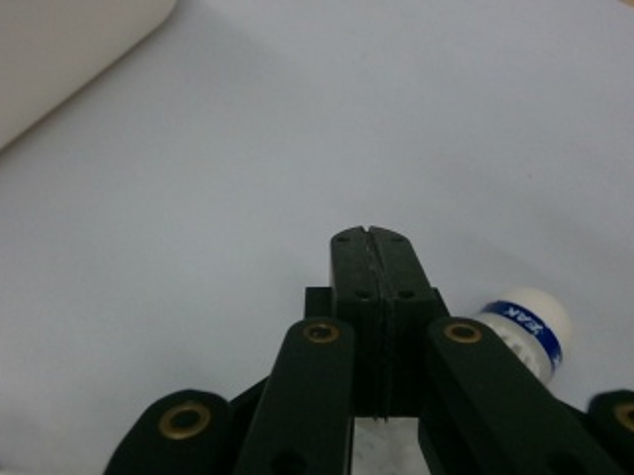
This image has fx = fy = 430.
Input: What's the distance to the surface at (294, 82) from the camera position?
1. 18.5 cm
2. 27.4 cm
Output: 1
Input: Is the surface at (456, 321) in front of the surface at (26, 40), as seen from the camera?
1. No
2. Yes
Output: 2
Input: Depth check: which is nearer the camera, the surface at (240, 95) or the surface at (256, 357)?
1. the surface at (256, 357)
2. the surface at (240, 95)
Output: 1
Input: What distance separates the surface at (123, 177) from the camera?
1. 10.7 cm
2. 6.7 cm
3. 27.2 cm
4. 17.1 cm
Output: 4
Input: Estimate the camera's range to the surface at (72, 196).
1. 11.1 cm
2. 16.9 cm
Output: 2
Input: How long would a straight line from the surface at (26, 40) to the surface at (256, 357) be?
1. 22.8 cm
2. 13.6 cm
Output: 2
